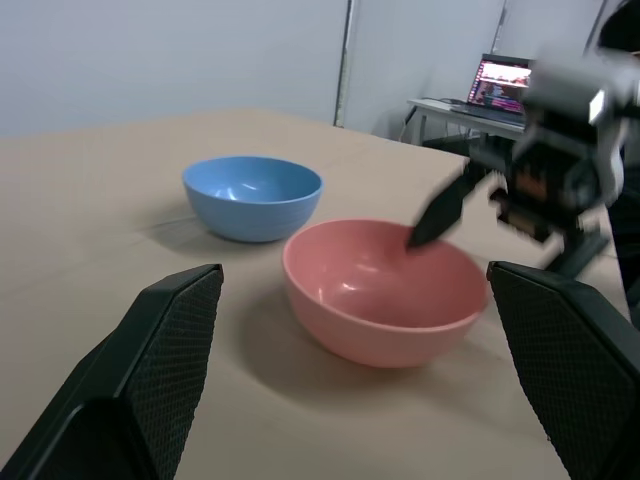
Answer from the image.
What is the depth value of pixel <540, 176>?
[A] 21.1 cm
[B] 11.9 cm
A

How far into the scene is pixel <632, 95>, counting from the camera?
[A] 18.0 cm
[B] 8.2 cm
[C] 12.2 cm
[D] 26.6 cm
A

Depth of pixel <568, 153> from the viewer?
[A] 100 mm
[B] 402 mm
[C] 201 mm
C

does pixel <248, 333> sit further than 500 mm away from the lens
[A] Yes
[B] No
B

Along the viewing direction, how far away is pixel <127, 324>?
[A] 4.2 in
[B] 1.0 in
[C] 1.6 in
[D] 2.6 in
D

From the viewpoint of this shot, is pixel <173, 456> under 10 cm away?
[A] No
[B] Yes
B

